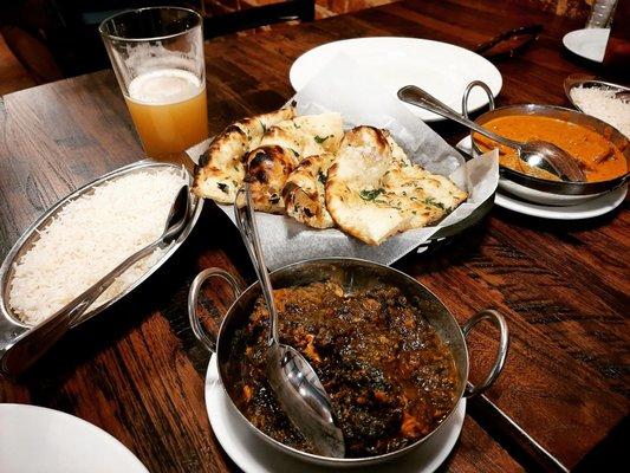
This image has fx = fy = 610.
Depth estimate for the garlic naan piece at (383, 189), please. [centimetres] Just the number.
52.2
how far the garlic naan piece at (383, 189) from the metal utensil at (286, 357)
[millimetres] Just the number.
202
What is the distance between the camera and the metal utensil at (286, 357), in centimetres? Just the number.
37.3
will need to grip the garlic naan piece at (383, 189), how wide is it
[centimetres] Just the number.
10.3
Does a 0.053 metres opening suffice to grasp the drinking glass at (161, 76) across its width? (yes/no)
no
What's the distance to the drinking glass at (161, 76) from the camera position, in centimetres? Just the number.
60.0
